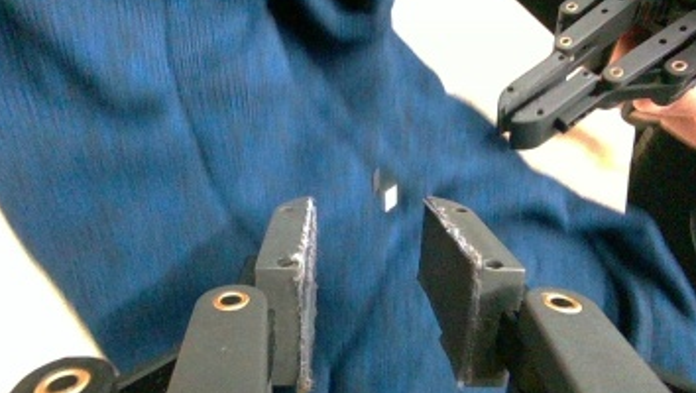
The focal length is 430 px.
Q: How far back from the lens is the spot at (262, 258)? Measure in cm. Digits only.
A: 7.8
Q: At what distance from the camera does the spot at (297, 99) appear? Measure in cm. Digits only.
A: 17.5
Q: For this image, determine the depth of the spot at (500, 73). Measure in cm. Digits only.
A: 29.3
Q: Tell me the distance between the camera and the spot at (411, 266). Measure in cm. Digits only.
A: 15.5
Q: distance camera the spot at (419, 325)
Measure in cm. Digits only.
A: 13.4
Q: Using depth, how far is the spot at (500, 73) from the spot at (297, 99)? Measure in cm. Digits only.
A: 17.6
